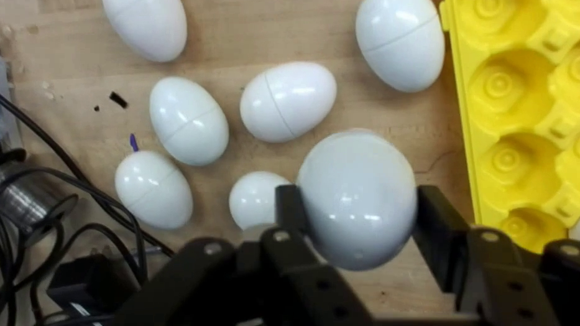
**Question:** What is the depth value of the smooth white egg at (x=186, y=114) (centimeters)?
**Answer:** The camera is 28.5 cm from the smooth white egg at (x=186, y=114).

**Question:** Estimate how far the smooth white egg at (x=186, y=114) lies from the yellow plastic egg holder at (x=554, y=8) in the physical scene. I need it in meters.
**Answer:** 0.212 m or so.

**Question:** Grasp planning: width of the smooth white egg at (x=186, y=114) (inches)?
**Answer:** The smooth white egg at (x=186, y=114): about 1.7 in.

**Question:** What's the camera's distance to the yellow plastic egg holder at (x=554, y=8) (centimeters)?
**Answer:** It's about 23.7 cm away.

